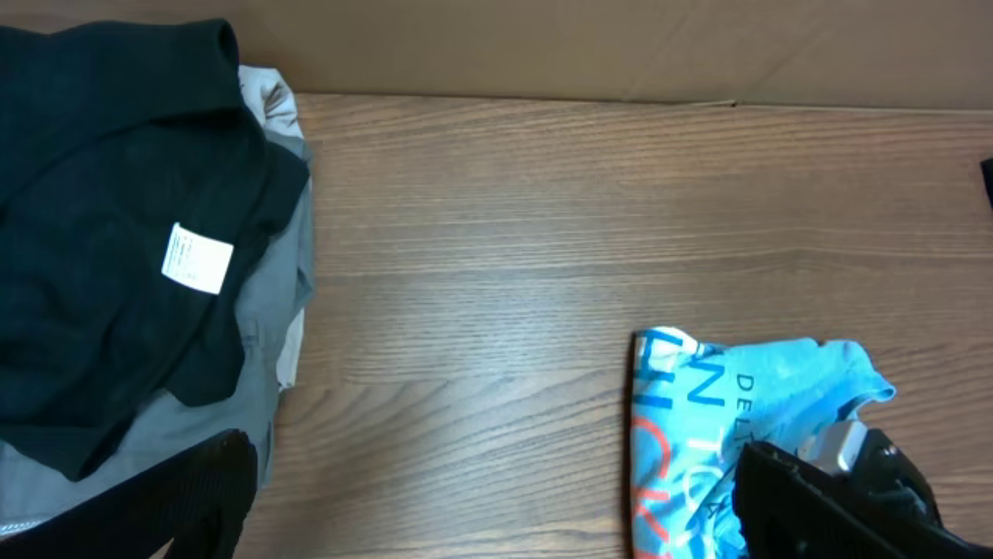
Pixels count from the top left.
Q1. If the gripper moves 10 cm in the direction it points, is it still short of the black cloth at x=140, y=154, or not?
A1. yes

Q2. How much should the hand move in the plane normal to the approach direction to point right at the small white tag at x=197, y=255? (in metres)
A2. left 0.147 m, down 0.025 m

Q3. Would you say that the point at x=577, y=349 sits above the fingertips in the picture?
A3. yes

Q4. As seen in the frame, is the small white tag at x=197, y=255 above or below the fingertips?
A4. above

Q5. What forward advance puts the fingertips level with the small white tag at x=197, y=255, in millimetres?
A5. 156 mm

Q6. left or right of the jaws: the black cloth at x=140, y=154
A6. left

